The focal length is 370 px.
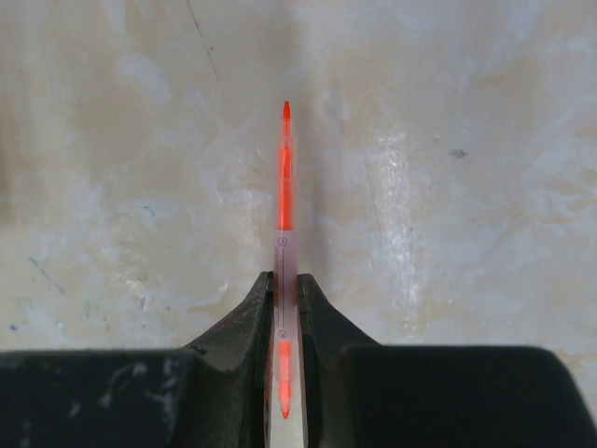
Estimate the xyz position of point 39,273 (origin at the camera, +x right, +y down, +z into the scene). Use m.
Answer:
(-0.129, 0.023, 0.180)

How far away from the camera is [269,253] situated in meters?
0.171

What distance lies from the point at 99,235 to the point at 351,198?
0.392 ft

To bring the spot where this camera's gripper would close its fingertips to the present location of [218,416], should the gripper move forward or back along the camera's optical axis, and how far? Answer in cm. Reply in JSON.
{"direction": "back", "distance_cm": 10.3}

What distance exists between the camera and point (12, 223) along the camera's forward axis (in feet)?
0.567

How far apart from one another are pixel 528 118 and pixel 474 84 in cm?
2.7

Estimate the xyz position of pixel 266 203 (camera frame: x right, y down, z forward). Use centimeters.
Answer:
(-1.4, -1.0, 16.3)

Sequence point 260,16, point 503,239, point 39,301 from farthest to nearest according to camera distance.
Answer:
1. point 39,301
2. point 503,239
3. point 260,16

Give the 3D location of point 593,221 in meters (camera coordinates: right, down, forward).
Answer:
(0.130, -0.002, 0.159)

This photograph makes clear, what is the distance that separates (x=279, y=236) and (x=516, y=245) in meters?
0.107

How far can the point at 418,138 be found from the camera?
6.02 inches

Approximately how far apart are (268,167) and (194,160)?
0.107ft

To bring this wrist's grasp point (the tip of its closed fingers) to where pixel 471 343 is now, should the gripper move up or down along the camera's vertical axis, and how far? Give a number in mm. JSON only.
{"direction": "down", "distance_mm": 37}

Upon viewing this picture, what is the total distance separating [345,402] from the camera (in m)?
0.038

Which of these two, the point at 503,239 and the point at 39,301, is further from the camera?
the point at 39,301

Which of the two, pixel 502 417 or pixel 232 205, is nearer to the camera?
pixel 502 417

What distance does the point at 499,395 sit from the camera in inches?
1.22

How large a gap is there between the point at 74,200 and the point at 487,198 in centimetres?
18.7

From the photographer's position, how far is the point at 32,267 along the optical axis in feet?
0.587

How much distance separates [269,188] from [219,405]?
0.122 meters

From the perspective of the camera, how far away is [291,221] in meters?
0.164

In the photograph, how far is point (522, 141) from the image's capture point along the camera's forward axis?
0.151 metres

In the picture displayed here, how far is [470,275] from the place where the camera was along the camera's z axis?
0.554 ft

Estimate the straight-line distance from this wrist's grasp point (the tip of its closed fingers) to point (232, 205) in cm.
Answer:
4.2

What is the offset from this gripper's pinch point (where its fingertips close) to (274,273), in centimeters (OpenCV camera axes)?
(-0.7, 0.0, 1.1)

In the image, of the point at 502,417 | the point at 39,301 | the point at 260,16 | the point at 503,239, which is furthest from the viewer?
the point at 39,301

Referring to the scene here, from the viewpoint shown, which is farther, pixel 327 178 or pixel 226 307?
pixel 226 307
